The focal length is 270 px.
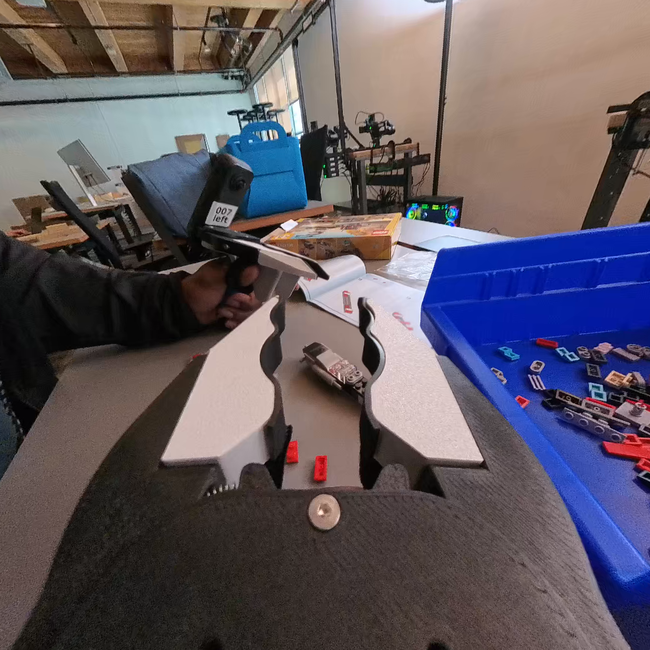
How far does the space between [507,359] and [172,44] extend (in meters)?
7.027

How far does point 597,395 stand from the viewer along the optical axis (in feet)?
0.679

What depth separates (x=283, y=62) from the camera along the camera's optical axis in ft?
16.154

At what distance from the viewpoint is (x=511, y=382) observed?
0.756 feet

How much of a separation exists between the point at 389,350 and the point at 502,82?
318.3cm

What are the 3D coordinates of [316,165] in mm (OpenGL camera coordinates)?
(-45, 825, -1413)

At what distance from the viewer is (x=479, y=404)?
7.8 centimetres

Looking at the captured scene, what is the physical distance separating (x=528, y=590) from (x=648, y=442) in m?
0.219

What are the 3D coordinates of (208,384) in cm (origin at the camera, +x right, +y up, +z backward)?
(-3.5, -1.8, -8.2)

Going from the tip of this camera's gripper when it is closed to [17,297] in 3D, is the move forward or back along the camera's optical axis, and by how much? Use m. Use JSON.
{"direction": "forward", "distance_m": 0.158}

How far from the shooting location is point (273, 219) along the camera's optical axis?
113.0 centimetres

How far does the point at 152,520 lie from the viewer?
2.05 inches

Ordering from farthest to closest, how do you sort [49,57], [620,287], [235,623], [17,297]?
[49,57]
[17,297]
[620,287]
[235,623]

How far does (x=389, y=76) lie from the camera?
307.8 centimetres

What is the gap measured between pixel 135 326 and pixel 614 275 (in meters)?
0.508

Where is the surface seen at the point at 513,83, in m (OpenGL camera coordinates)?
(1.469, 1.881, -2.127)

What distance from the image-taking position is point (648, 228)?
223 mm

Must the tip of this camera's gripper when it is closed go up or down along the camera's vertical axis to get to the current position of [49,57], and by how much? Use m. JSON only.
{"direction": "up", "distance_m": 4.168}

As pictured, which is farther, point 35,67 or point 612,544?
point 35,67

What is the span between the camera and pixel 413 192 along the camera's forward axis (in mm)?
3094

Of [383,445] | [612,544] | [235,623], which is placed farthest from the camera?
[612,544]

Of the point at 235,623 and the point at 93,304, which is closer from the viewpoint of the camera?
the point at 235,623

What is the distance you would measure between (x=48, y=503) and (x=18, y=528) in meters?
0.016

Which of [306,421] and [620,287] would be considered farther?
[620,287]

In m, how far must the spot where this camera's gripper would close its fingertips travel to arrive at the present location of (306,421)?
0.119

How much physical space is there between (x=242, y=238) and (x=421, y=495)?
323 millimetres

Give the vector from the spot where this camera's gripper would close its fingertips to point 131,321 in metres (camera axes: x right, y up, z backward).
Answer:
(-0.242, -0.011, -0.190)
